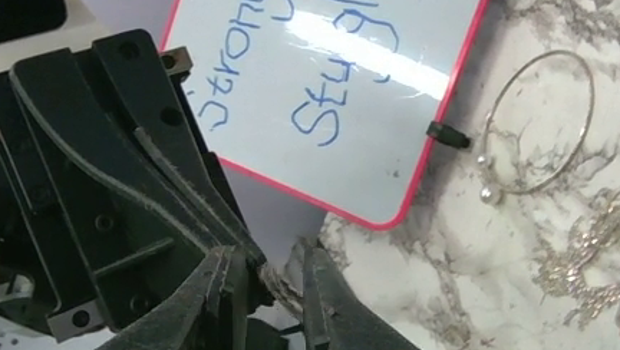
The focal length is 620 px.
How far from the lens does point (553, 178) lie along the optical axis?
1.360 feet

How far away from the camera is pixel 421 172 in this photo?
0.54 m

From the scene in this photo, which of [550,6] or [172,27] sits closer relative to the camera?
[550,6]

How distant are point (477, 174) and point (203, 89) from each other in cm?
27.9

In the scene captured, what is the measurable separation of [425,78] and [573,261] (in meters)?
0.21

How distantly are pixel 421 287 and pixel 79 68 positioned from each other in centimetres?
38.2

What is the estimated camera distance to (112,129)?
0.657 feet

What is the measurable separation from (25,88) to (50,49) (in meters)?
0.03

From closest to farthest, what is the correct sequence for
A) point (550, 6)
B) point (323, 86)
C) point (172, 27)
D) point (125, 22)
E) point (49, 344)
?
point (550, 6)
point (49, 344)
point (323, 86)
point (172, 27)
point (125, 22)

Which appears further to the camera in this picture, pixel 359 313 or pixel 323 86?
pixel 323 86

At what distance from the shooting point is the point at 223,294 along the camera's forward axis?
0.355 feet

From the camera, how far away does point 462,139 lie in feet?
1.70

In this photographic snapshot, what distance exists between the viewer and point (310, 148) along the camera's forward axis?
0.57m

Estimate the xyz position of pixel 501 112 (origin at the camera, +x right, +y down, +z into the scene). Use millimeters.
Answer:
(150, -49, 493)

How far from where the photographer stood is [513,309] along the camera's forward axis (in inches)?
16.37

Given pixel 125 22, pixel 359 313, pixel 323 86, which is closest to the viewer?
pixel 359 313

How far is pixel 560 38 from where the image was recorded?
1.483 feet

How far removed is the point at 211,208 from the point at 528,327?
28.8cm

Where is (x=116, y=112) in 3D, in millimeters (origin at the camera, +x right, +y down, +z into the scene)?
(-66, -21, 211)

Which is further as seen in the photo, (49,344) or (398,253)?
(398,253)

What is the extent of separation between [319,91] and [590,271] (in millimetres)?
289

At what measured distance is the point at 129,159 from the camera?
0.19m

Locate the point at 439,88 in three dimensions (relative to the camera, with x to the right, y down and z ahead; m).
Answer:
(0.109, -0.073, 0.529)
